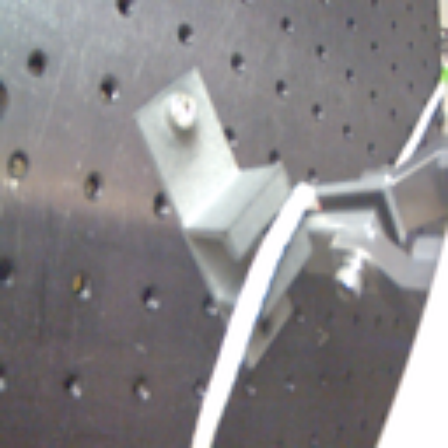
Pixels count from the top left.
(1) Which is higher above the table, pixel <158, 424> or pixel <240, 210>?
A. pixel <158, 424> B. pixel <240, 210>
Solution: B.
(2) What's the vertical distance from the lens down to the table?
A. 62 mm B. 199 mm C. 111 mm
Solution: C.
